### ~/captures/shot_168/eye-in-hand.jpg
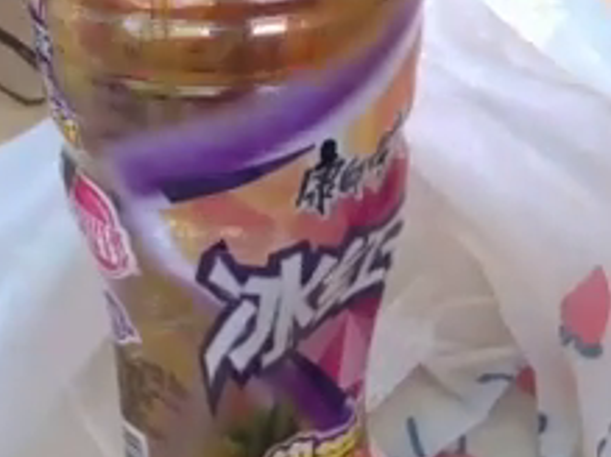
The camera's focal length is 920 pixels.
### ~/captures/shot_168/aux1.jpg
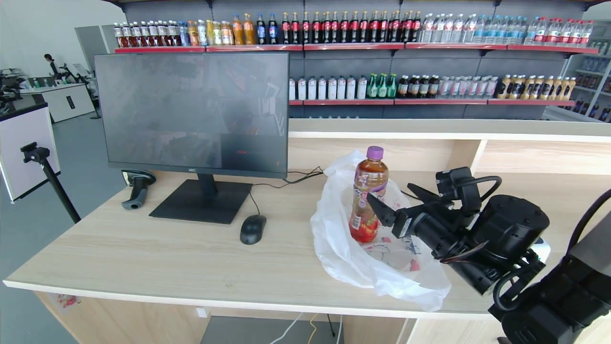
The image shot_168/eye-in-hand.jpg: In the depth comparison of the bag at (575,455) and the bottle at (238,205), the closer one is the bottle.
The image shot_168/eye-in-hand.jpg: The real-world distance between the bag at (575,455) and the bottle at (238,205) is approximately 16.8 cm.
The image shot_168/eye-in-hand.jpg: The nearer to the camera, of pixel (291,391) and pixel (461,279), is pixel (291,391).
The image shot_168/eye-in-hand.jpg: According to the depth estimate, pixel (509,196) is 26.2 cm from the camera.
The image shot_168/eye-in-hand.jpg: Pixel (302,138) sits 12.0 cm from the camera.
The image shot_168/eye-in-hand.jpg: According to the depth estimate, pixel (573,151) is 24.0 cm from the camera.
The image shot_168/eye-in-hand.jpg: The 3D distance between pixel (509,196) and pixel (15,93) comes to 28.6 cm.
